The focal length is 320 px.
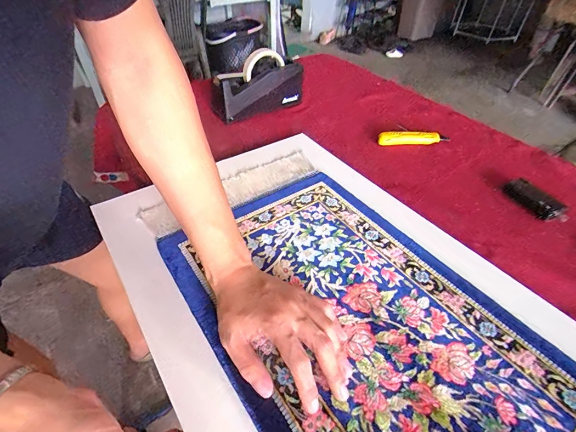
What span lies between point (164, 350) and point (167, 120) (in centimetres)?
23.4

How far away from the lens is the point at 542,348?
343 millimetres

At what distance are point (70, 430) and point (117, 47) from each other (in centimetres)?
30.7

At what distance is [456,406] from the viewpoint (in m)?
0.300

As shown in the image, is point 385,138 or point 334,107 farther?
point 334,107

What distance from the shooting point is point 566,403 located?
30.5cm

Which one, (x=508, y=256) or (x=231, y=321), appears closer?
(x=231, y=321)

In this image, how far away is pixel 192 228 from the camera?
1.134ft

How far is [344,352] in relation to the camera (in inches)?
13.12

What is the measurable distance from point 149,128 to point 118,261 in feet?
0.645

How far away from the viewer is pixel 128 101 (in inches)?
12.14

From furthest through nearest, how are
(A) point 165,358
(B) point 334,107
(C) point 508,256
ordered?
(B) point 334,107 → (C) point 508,256 → (A) point 165,358

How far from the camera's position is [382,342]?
34.4cm

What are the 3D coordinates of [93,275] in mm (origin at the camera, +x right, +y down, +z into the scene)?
(-415, 127, 693)

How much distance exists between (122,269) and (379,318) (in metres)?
0.320

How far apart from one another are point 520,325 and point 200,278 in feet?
1.221

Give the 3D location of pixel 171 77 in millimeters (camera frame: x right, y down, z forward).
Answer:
(-110, -131, 307)

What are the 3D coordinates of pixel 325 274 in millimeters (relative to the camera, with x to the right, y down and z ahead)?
(47, 74, 406)

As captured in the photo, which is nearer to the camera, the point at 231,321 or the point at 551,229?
the point at 231,321

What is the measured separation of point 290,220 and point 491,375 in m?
0.291

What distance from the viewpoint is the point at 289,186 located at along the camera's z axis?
0.541 metres

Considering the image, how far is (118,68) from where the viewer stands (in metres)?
0.294

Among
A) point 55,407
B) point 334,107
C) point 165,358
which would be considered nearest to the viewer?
point 55,407
